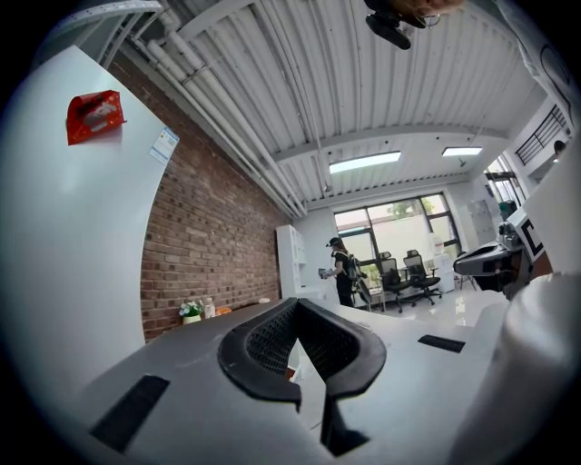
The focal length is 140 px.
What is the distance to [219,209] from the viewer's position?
1275 millimetres

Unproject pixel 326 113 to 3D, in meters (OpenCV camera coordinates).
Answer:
(0.414, -1.523, 1.446)

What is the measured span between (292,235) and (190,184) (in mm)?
1780

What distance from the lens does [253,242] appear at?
1777 mm

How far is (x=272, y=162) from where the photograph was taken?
1736 mm

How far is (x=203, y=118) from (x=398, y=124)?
260.4 centimetres

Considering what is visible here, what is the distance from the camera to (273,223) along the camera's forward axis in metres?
2.53

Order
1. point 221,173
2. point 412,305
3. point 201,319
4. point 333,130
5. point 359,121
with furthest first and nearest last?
point 412,305
point 333,130
point 359,121
point 221,173
point 201,319

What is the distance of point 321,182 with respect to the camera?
2866 millimetres

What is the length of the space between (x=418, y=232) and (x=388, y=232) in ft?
2.88

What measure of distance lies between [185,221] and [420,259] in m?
3.98

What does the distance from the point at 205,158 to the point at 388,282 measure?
3.71 metres

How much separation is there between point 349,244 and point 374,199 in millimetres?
1407

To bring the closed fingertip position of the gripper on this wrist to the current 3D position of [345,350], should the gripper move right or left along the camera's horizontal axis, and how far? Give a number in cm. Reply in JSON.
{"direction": "right", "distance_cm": 1.8}

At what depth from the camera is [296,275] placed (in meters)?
2.23

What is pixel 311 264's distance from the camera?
3.21 meters

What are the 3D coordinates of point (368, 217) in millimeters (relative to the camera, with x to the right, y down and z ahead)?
(1972, -366, 3427)

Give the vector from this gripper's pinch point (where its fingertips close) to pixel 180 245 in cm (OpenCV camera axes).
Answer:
(-83.0, 5.1, 71.4)

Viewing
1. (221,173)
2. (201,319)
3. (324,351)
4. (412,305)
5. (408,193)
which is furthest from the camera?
(408,193)

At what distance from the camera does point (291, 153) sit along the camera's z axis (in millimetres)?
1933

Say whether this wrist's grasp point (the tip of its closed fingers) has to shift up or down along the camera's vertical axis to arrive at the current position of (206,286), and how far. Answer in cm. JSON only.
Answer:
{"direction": "down", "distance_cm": 39.8}

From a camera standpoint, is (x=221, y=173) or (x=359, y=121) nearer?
(x=221, y=173)

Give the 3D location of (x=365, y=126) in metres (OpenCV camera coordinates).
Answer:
(1.035, -1.528, 1.594)

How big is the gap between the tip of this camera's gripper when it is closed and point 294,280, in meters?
2.15

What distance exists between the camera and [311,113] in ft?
4.00

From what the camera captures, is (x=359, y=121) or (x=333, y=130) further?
(x=333, y=130)

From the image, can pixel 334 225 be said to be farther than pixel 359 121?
Yes
